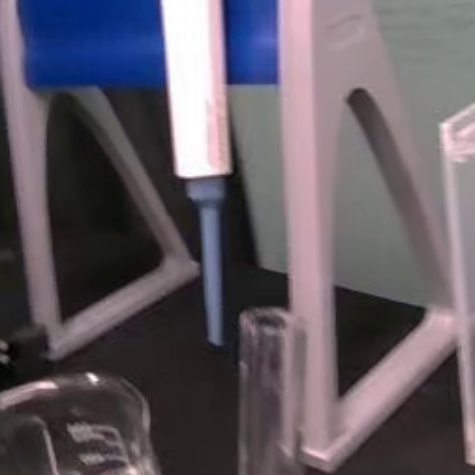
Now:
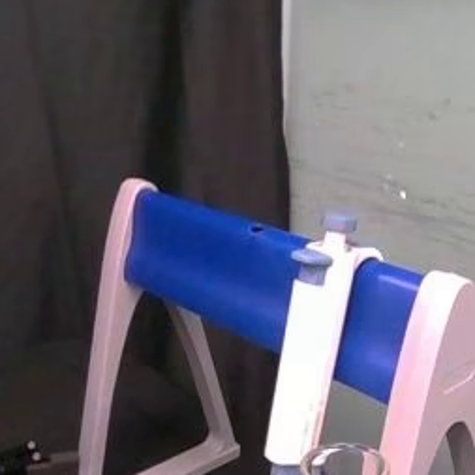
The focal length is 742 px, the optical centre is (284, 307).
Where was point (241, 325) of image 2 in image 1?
[138, 74]
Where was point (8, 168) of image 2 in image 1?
out of view
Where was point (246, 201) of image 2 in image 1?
hidden
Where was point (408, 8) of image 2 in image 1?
out of view
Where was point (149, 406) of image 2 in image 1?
[107, 257]
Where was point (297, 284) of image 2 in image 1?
out of view
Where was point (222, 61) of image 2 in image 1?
out of view
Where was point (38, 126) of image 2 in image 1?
out of view
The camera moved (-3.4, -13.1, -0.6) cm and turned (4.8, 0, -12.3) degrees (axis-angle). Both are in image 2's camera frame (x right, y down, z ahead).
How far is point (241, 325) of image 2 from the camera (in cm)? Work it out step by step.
Same point in image 1: (138, 74)
Lens distortion: small
Corrected for the turn = (138, 74) rotated by (-4.8, 0, 12.3) degrees = (187, 115)
Parallax in y = 115 - 325 = -210 px
Pixels from centre = 115 - 307 = -192 px
Depth = (focal length · move down - pixels from centre · move ahead) / parallax = (742 · (-13.1) - (-192) · (-0.6)) / (-210) = (-9720.2 - 115.2) / (-210) = -9835.4 / (-210) = 46.8 cm
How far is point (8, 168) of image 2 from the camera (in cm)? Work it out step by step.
Same point in image 1: out of view, so can't triangulate
Depth ≈ 83.0 cm
